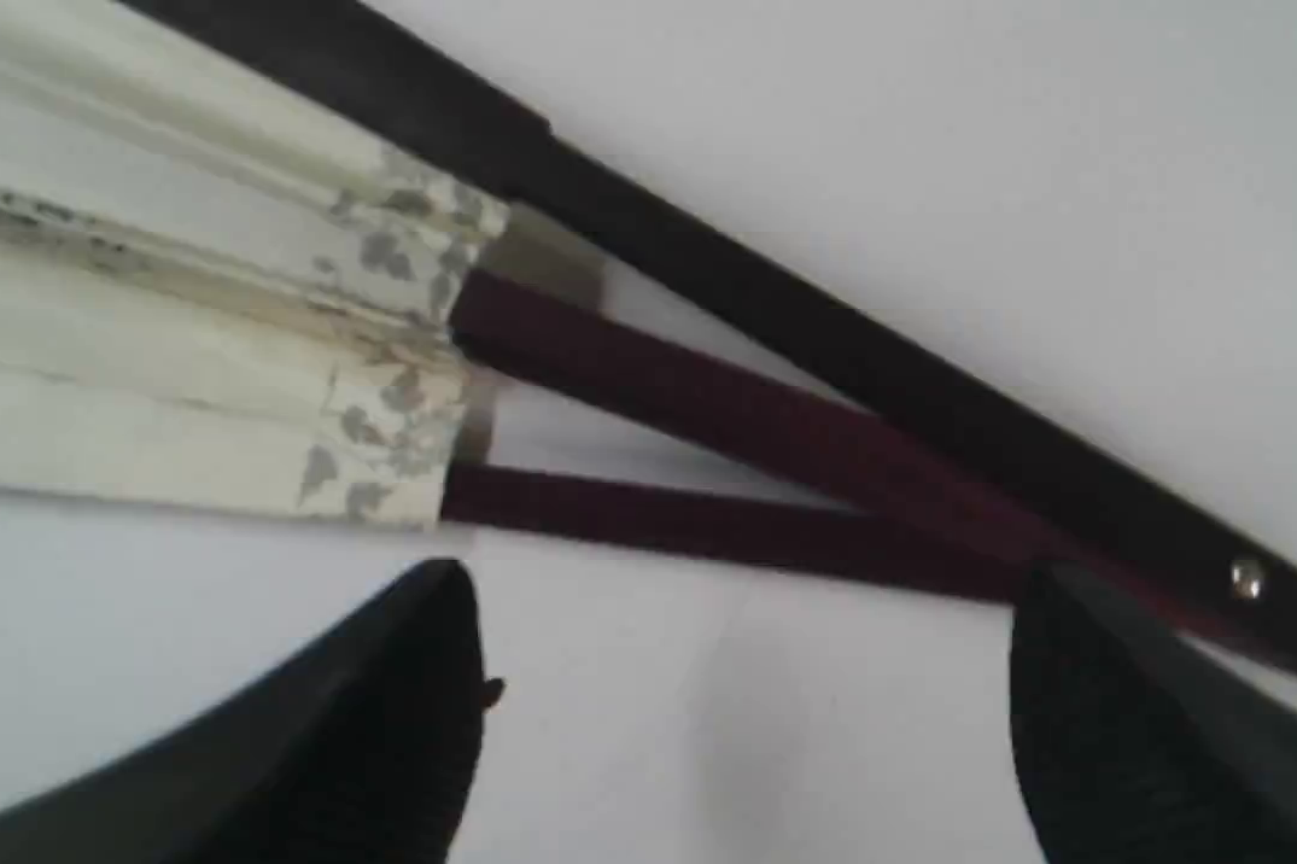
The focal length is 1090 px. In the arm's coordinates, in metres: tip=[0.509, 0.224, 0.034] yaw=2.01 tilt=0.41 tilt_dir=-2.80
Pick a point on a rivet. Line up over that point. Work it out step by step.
Rivet: pixel (1248, 578)
Going straight down, the gripper lands at: (730, 579)
Gap right in the image ≈ 0.069 m
Gap up in the image ≈ 0.004 m
Image right, in the arm's axes = (cos(yaw), sin(yaw)) = (cos(2.01), sin(2.01)) = (-0.425, 0.905)
Image up, in the arm's axes = (-sin(yaw), cos(yaw)) = (-0.905, -0.425)
Move = gap right · image right + gap up · image up = 0.069 · (-0.425, 0.905) + 0.004 · (-0.905, -0.425) = (-0.033, 0.061) m
New position = tip + move = (0.509, 0.224) + (-0.033, 0.061) = (0.476, 0.285) m
Distance to move = √((-0.033)² + 0.061²) = 0.069 m
Lined up already (within 0.02 m)? 0.069 ≥ 0.02, so no
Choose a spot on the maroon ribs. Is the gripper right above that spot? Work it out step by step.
Maroon ribs: pixel (734, 422)
Going straight down, the gripper lands at: (730, 579)
Gap right in the image ≈ -0.001 m
Gap up in the image ≈ 0.025 m
Image right, in the arm's axes = (cos(yaw), sin(yaw)) = (cos(2.01), sin(2.01)) = (-0.425, 0.905)
Image up, in the arm's axes = (-sin(yaw), cos(yaw)) = (-0.905, -0.425)
Move = gap right · image right + gap up · image up = -0.001 · (-0.425, 0.905) + 0.025 · (-0.905, -0.425) = (-0.022, -0.012) m
New position = tip + move = (0.509, 0.224) + (-0.022, -0.012) = (0.487, 0.212) m
Distance to move = √((-0.022)² + (-0.012)²) = 0.025 m
Lined up (within 0.02 m)? 0.025 ≥ 0.02, so no
